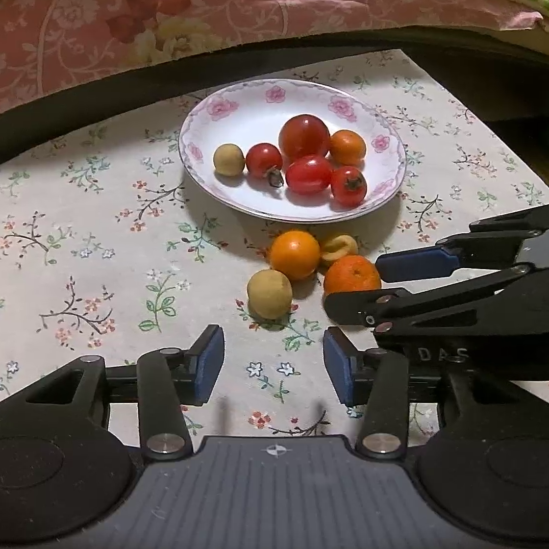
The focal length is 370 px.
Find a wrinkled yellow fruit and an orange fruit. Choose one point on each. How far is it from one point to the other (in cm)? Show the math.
Wrinkled yellow fruit: at (335, 247), depth: about 23.9 cm
Orange fruit: at (294, 253), depth: about 22.5 cm
Difference across the image: about 2.8 cm
Depth difference = 23.9 - 22.5 = 1.4 cm
Distance = sqrt(difference across the image^2 + depth difference^2) = sqrt(2.8^2 + 1.4^2) = 3.1 cm
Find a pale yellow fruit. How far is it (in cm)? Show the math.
Location: (270, 293)
Opposite edges: (267, 270), (272, 318)
Span in pixels = sqrt((272 - 267)^2 + (318 - 270)^2) = 48 px
Actual span: about 2.9 cm
Depth = focal length * actual span / span in pixels = 370 * 2.9 / 48 = 22.4 cm
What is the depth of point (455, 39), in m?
0.438
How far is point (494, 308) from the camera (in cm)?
10.7
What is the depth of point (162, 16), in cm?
27.7
